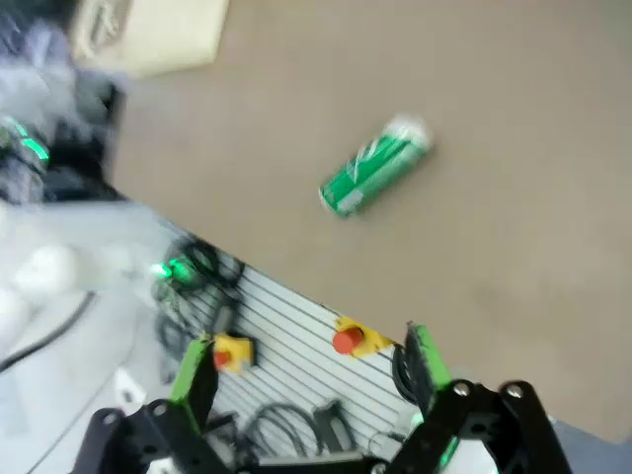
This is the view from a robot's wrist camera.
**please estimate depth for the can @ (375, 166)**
0.368 m

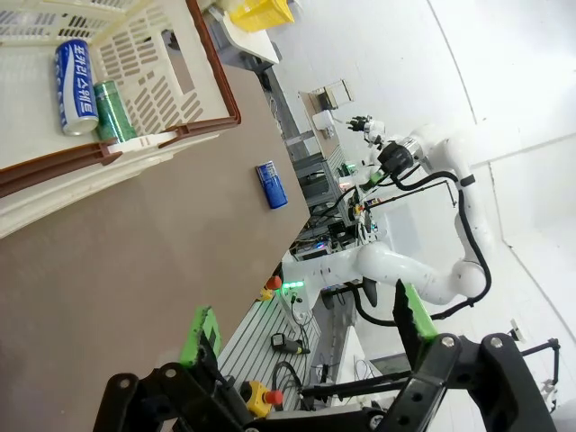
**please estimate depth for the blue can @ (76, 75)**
0.331 m

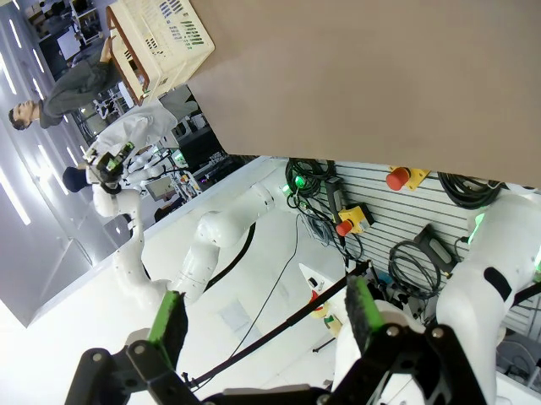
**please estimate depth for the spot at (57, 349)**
1.619 m

